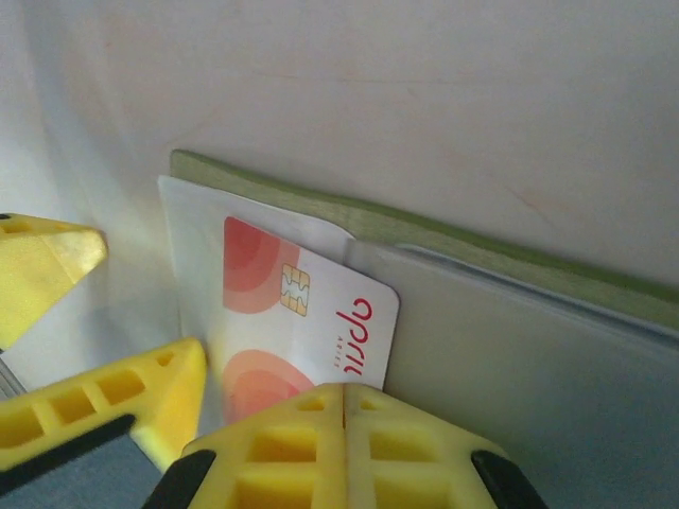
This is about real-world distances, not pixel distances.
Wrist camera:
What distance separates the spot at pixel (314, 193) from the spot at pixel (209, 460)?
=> 0.061 meters
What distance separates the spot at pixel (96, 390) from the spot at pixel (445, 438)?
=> 0.089 meters
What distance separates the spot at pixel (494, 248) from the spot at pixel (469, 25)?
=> 0.039 meters
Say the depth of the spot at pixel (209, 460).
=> 0.062 meters
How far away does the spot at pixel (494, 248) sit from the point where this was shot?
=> 0.076 meters
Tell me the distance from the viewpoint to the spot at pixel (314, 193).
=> 0.100 meters
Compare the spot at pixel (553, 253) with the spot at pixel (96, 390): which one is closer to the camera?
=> the spot at pixel (553, 253)
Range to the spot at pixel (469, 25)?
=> 0.070 meters
